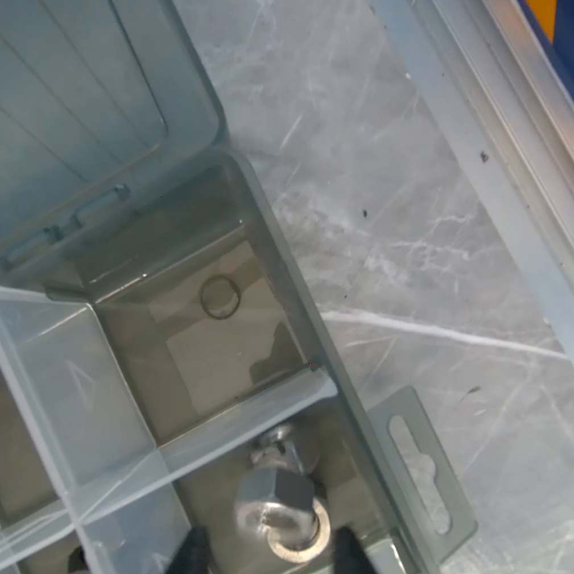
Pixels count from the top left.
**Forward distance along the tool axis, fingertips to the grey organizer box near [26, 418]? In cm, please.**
About 1.4 centimetres

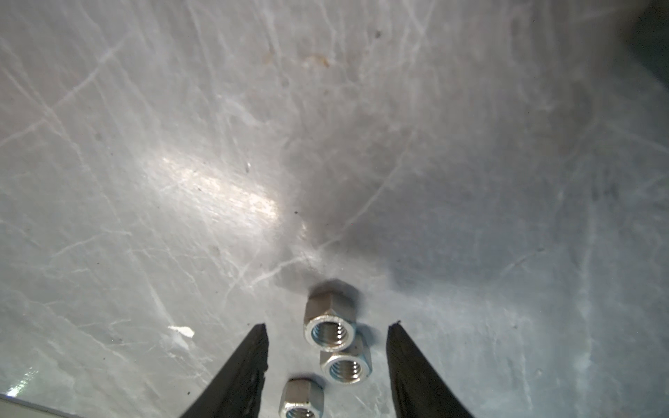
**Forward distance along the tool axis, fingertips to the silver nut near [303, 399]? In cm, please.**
About 1.0 centimetres

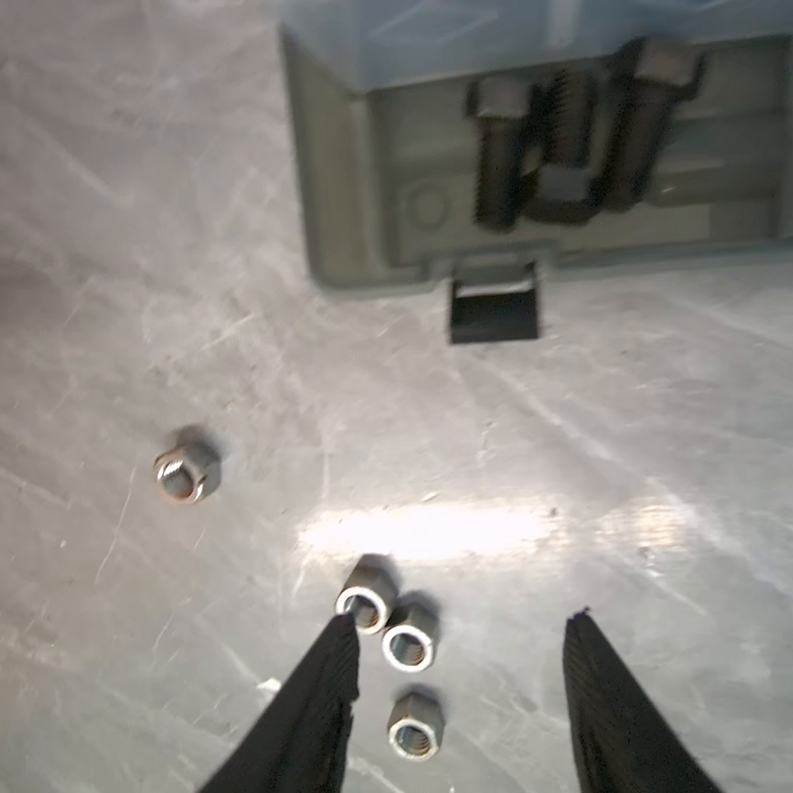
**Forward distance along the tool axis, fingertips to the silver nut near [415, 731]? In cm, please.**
About 6.0 centimetres

